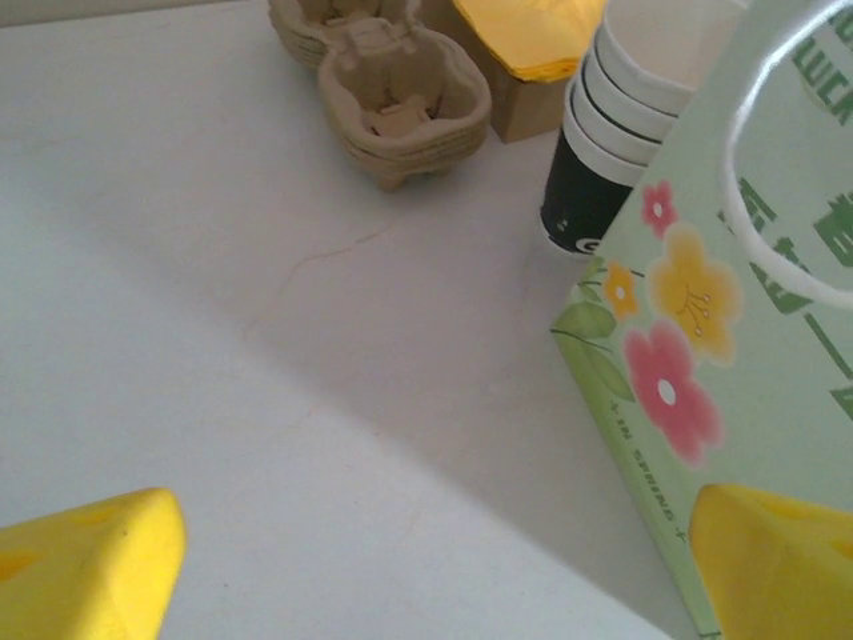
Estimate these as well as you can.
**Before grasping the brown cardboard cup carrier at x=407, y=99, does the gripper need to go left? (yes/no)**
yes

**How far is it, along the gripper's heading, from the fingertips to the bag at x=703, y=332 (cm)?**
11.5 centimeters

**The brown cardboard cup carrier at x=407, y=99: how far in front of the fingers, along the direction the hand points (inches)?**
14.0 inches

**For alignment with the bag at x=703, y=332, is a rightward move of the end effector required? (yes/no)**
yes

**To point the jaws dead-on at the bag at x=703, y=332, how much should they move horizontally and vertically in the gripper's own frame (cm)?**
10.7 centimeters to the right; 2.2 centimeters down

